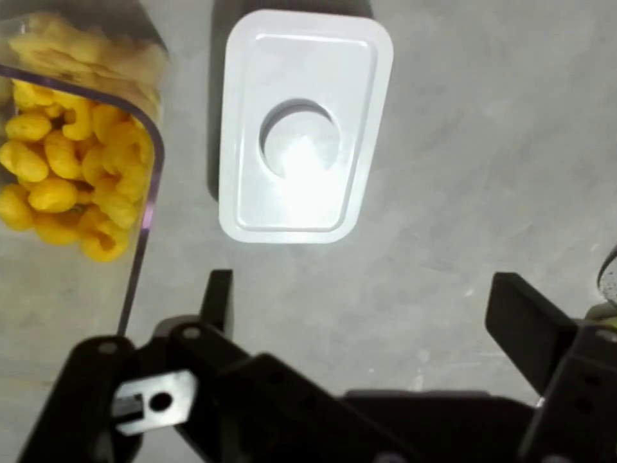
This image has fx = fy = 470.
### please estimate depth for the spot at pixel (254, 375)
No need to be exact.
It's roughly 9 centimeters from the lens.

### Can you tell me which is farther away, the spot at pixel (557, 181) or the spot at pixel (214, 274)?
My answer is the spot at pixel (557, 181).

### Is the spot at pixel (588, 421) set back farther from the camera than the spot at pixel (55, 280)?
No.

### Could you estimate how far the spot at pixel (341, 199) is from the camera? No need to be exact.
It's roughly 39 centimeters from the lens.

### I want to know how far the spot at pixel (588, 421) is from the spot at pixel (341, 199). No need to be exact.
I get 31 centimeters.

